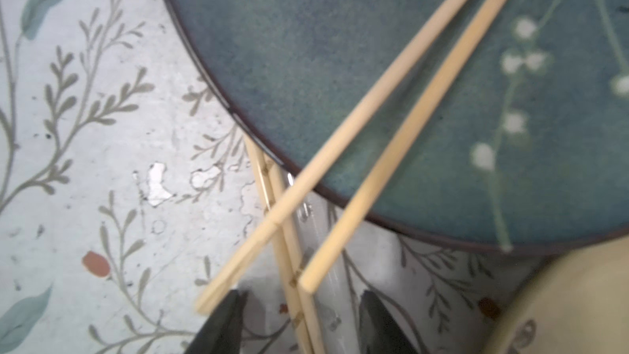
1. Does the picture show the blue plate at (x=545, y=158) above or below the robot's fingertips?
In the picture, the blue plate at (x=545, y=158) is above the robot's fingertips.
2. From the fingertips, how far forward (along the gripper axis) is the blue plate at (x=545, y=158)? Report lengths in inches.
0.6 in from the fingertips.
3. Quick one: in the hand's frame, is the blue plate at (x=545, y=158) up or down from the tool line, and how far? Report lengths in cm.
Go 4.9 cm up.
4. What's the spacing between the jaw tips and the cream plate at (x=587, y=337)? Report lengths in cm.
The gap is 10.9 cm.
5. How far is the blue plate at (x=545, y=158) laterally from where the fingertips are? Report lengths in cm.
For the blue plate at (x=545, y=158): 7.9 cm right.
